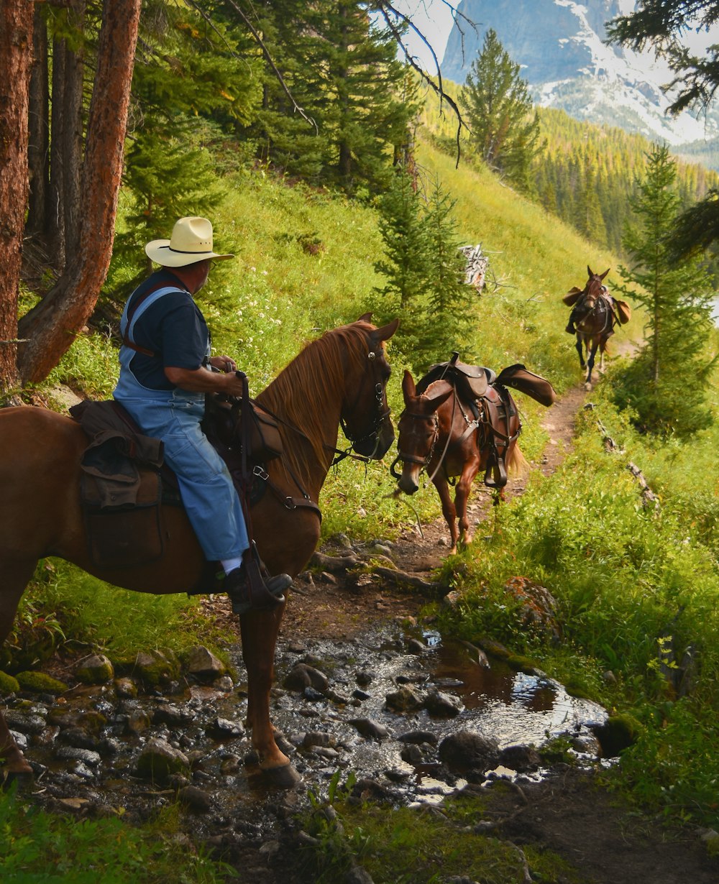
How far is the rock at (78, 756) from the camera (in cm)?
472.3
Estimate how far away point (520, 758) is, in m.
5.266
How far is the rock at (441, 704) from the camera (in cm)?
600.8
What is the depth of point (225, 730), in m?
5.270
